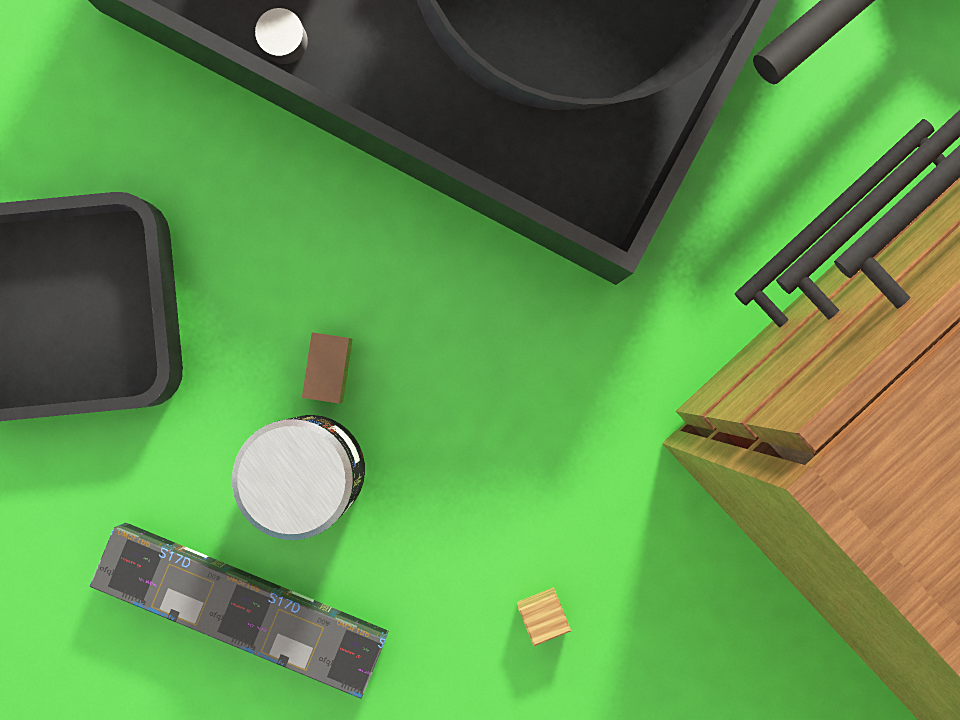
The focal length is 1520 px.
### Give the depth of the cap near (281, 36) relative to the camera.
100.8 centimetres

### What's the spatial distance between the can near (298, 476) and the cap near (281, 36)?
29.8 centimetres

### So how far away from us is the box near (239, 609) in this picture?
99.9 centimetres

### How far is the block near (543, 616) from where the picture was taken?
100.3 centimetres

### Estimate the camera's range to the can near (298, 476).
92.7 centimetres

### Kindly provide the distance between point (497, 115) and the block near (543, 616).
33.9 centimetres

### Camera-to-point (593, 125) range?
103.6 centimetres

